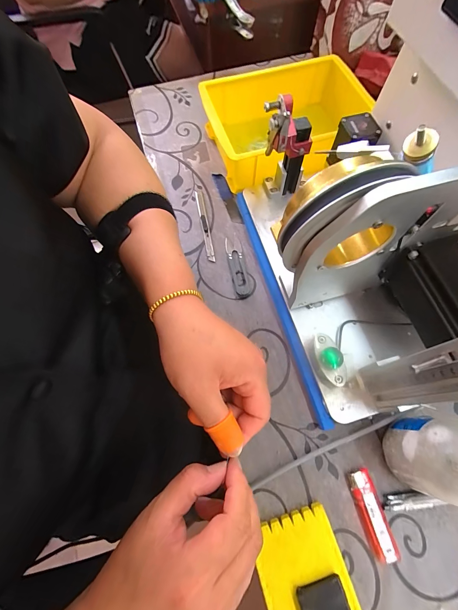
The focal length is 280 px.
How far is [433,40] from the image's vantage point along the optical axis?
245 millimetres

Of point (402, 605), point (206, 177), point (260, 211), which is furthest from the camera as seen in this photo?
point (206, 177)

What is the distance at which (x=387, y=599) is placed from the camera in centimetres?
26.3

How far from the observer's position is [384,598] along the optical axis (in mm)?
264

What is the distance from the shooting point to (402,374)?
250 mm

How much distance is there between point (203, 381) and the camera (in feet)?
0.67

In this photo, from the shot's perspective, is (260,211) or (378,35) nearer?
(260,211)

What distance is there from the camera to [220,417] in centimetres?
20.5

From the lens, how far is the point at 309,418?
0.33 metres

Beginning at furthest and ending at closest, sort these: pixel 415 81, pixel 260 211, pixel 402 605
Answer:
pixel 260 211, pixel 415 81, pixel 402 605

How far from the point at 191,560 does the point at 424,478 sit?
204mm

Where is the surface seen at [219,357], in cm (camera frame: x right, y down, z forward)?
(-0.7, 3.9, 20.6)

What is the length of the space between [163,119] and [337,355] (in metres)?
0.55

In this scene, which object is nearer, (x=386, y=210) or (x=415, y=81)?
(x=386, y=210)

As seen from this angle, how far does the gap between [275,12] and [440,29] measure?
63.4cm

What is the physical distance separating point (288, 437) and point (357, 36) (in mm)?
741

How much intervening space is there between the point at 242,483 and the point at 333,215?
204 millimetres

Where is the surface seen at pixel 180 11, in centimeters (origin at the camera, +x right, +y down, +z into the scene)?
(-16.5, -100.4, 95.3)

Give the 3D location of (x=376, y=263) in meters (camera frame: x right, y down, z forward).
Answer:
(0.150, -0.042, 0.283)

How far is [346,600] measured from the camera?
25.1 cm

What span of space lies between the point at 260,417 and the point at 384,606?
0.766ft

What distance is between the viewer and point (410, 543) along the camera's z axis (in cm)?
28.0

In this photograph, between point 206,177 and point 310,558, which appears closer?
point 310,558
